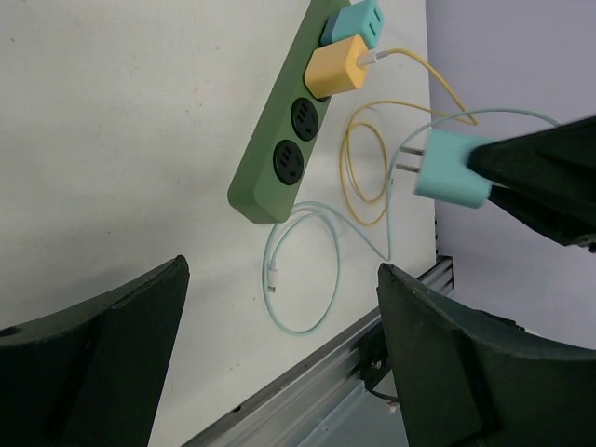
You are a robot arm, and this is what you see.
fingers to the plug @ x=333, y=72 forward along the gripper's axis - 7.8 inches
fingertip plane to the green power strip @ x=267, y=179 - 4.9 inches
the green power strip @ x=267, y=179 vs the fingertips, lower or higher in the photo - higher
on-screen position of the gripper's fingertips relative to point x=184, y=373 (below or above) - above
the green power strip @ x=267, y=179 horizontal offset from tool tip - left 0.7 inches
